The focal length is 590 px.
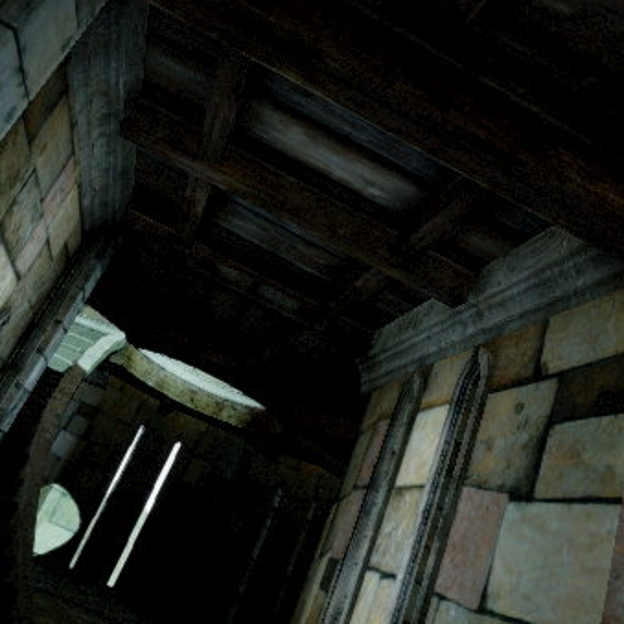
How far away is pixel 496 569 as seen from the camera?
3125 millimetres

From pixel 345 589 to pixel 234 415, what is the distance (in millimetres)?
6998

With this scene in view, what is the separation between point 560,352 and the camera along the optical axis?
11.5 ft

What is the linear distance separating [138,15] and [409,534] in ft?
12.2

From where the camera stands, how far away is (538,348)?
3.74m

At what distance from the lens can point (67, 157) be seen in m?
3.91

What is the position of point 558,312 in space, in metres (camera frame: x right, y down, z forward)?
(1.48, 0.00, 3.73)

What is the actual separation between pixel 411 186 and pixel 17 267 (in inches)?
111

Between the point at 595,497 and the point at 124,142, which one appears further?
the point at 124,142

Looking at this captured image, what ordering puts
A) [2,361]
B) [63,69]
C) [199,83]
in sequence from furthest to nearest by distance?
1. [2,361]
2. [199,83]
3. [63,69]

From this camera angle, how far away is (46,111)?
3224mm

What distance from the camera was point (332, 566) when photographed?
497 centimetres

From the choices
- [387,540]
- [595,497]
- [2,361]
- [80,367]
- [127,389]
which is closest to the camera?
[595,497]

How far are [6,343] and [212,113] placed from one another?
2.59 meters

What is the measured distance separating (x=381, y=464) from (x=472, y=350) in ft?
4.07

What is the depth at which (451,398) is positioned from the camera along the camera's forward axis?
4.36 meters

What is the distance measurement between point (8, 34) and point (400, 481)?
3849 mm

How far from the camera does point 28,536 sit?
23.8 ft

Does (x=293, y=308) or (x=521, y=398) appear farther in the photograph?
(x=293, y=308)

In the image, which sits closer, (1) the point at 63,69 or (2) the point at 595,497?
(2) the point at 595,497

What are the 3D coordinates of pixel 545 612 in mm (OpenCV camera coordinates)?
(1006, 1310, 2701)

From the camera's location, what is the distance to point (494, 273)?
14.4 feet

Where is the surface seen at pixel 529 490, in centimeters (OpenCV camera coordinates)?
(111, 93, 319)
